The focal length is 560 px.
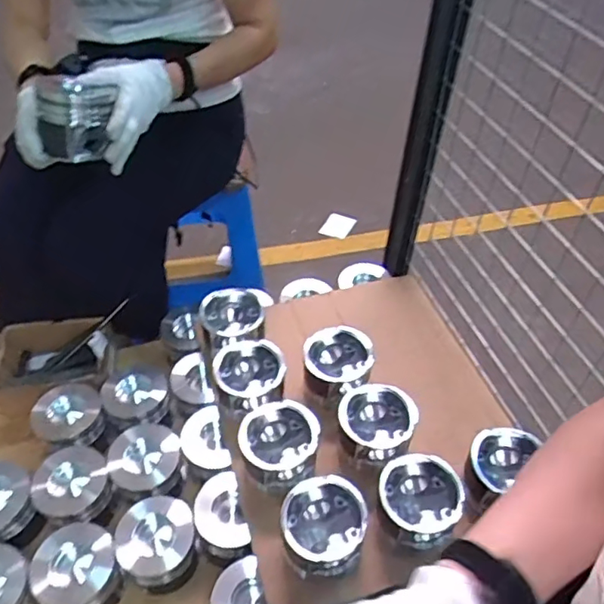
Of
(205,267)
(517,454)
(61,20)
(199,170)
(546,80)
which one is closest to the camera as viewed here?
(546,80)

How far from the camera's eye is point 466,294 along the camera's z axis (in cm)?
98.9

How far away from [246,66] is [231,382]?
0.59 meters

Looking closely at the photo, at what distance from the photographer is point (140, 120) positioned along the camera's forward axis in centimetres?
84.2

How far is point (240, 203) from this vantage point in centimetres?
121.6

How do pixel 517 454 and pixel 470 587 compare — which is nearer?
pixel 470 587

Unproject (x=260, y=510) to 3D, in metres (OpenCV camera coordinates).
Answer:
(-0.061, 0.306, 0.822)

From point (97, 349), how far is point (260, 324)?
31.2 cm

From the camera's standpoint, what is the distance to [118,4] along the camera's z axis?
0.90m

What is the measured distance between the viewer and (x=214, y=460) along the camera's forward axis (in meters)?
0.89

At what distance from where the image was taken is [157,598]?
0.84 m

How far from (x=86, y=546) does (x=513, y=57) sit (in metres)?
0.89

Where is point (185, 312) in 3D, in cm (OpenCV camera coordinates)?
(-22.8, 2.0, 108.8)

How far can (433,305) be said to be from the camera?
3.586 feet

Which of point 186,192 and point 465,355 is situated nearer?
point 465,355

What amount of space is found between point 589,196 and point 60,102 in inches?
27.25

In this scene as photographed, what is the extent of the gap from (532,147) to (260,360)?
522 millimetres

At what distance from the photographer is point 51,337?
1.08m

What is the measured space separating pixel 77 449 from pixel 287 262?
88.8 cm

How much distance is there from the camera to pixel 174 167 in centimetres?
108.4

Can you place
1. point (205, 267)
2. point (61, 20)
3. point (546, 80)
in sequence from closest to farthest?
point (546, 80), point (61, 20), point (205, 267)

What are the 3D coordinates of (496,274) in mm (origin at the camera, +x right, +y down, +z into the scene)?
(309, -44, 888)

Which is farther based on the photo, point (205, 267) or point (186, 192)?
point (205, 267)
